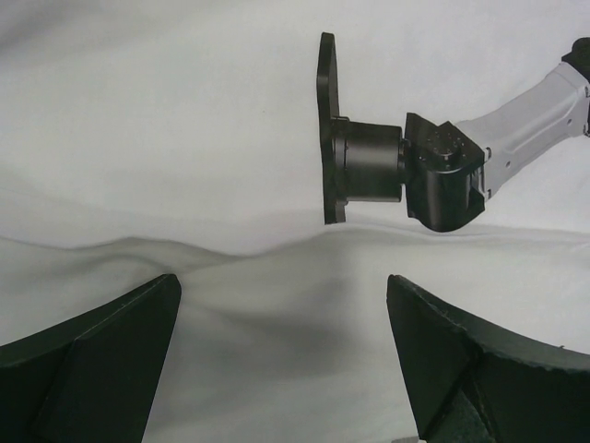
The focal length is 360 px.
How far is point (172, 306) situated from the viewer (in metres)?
0.142

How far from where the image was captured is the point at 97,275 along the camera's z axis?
0.142 m

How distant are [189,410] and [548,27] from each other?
0.286 m

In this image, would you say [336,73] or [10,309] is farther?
[336,73]

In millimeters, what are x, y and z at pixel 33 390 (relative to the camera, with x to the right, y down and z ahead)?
(-50, 31, 67)

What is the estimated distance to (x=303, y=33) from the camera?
0.551 ft

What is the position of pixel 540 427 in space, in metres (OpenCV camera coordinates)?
(0.040, 0.034, 0.059)

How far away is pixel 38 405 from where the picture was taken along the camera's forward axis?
68mm

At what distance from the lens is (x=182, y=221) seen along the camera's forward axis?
0.153 metres

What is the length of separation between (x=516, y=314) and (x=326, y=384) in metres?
0.122

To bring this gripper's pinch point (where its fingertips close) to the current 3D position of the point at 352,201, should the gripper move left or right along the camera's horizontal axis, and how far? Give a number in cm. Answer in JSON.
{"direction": "right", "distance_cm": 3.3}

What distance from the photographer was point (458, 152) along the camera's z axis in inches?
7.68

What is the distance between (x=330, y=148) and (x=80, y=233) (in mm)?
113

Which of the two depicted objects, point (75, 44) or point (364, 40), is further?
point (364, 40)

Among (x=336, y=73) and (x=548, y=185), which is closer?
(x=336, y=73)

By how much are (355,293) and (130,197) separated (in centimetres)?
11.2

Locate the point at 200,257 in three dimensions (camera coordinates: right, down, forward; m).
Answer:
(-0.043, 0.014, 0.155)

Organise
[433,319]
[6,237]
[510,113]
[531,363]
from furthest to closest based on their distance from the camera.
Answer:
[510,113], [6,237], [433,319], [531,363]

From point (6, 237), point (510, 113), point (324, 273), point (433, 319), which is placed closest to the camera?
point (433, 319)

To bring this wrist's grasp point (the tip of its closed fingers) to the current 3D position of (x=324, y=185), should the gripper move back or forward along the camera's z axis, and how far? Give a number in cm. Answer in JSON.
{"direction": "forward", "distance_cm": 2.4}

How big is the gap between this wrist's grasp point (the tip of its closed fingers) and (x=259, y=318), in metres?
0.026

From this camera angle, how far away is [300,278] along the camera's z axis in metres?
0.169

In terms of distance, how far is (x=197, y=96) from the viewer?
15.4 cm

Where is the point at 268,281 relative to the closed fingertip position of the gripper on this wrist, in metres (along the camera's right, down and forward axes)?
(-0.007, 0.002, 0.016)

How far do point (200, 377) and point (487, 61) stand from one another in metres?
0.222

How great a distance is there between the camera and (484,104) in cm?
20.0
